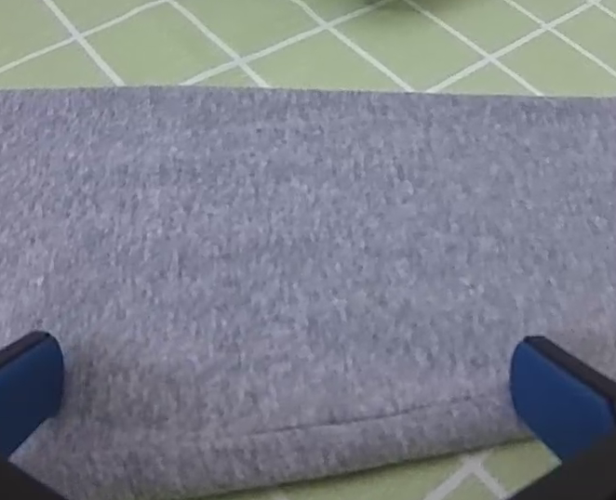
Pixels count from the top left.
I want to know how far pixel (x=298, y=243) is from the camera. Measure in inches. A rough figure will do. 7 in
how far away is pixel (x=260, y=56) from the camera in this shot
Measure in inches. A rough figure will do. 9 in
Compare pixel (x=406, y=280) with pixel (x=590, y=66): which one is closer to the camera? pixel (x=406, y=280)
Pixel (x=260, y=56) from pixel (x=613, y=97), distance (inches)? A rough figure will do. 5 in
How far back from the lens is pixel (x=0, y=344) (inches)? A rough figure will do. 6 in
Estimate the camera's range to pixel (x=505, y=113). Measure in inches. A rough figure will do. 8 in
